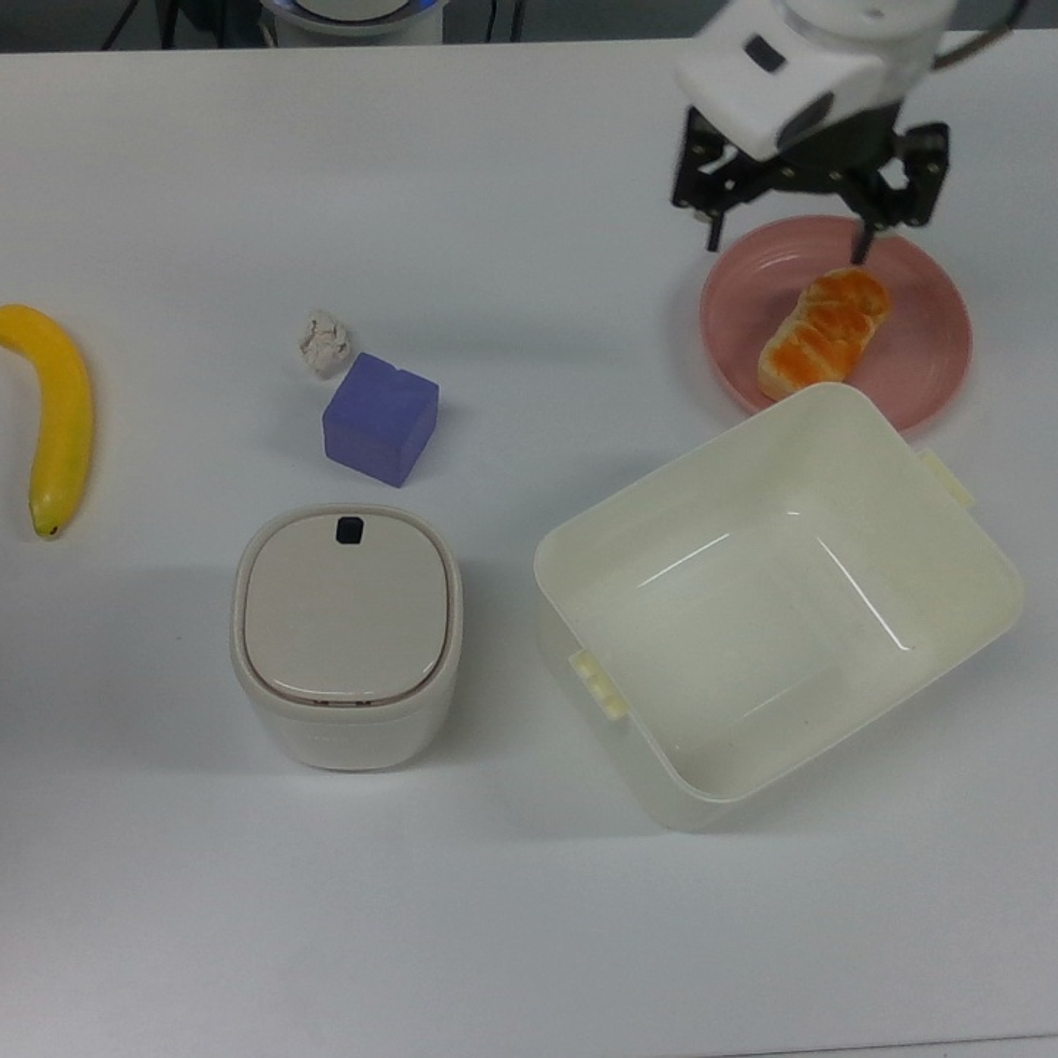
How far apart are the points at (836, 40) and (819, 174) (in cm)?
13.6
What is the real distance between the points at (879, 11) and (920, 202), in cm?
17.6
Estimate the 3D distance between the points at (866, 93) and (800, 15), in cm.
5.0
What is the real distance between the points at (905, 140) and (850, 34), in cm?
13.6
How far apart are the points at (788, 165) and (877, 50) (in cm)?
12.0
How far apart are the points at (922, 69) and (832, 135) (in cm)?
5.3
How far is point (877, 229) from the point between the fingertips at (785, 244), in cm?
6.2
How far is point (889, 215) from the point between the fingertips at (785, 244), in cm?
7.0
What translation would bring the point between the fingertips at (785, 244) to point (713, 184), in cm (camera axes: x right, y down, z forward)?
-5.2, -2.7, -4.0
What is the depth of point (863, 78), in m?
0.606
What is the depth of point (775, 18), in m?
0.609
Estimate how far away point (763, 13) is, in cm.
61.2
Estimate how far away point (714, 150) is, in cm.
72.9
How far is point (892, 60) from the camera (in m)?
0.605
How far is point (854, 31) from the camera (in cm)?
58.9
